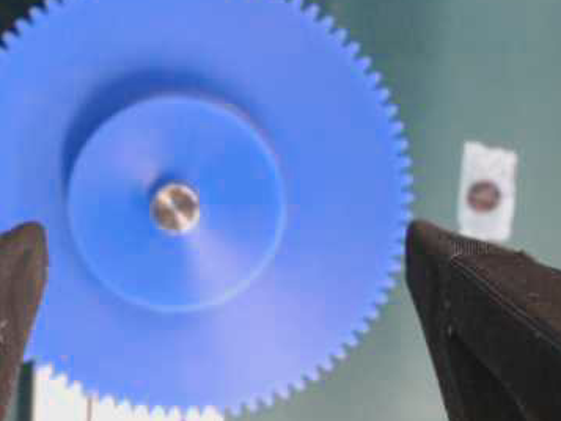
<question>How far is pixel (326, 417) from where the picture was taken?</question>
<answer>0.335 meters</answer>
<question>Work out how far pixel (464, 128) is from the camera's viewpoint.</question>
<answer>0.327 meters</answer>
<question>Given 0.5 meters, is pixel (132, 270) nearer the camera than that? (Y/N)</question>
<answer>Y</answer>
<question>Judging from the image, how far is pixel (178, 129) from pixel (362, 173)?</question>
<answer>0.044 meters</answer>
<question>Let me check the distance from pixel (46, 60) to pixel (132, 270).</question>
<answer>0.051 meters</answer>
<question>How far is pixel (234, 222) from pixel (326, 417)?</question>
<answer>0.130 meters</answer>
